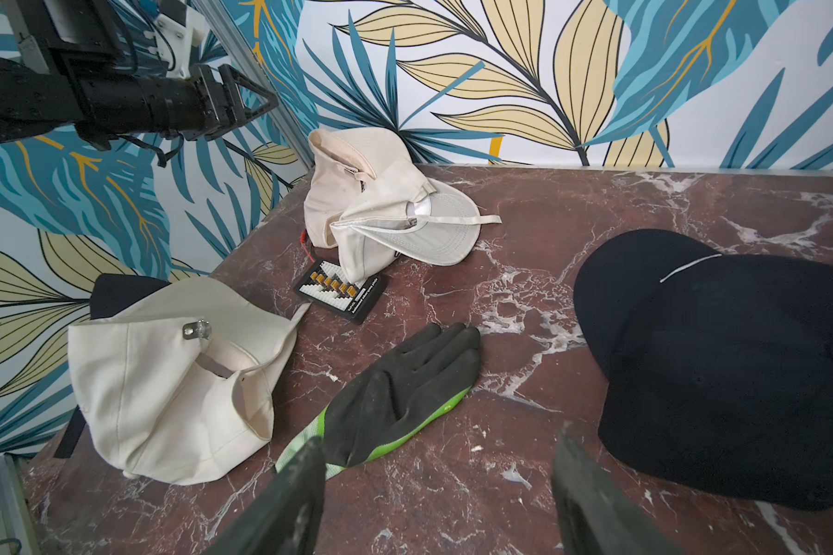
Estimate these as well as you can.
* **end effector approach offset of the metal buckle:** 22.4 centimetres
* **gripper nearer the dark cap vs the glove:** the dark cap
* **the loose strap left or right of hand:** right
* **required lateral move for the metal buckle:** left
